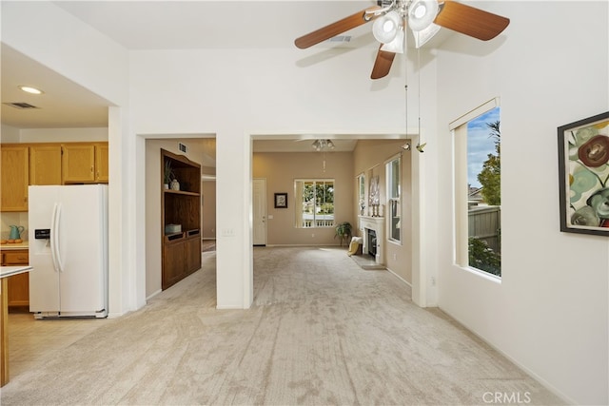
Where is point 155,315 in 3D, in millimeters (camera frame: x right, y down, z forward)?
(-1785, 1346, 3301)

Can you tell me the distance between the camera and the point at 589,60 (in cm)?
162

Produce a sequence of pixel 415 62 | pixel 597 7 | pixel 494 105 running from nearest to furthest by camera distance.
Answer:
pixel 597 7
pixel 494 105
pixel 415 62

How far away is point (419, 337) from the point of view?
268 centimetres

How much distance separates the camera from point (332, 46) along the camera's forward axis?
3.40 meters

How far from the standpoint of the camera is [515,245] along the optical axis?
221cm

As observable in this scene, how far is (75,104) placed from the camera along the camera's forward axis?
10.7ft

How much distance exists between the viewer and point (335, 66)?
11.4 feet

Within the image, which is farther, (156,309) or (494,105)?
(156,309)

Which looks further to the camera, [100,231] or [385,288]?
[385,288]

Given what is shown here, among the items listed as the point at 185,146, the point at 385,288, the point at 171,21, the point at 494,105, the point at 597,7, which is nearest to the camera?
the point at 597,7

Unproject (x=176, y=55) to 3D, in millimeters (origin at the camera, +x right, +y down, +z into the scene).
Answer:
(-1618, -1865, 3482)

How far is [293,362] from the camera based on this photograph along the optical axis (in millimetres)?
2268

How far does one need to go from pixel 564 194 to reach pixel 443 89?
6.52ft

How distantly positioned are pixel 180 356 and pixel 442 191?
326 centimetres

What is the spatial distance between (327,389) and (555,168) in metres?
2.17

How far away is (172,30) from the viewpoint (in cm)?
305

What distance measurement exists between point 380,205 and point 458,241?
313 cm

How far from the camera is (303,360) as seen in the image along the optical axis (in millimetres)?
2293

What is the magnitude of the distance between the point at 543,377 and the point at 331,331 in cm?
167

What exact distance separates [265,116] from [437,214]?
2483 mm

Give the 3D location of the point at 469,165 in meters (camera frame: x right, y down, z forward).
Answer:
(1.77, -0.40, 2.95)

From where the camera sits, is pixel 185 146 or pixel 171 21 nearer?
pixel 171 21
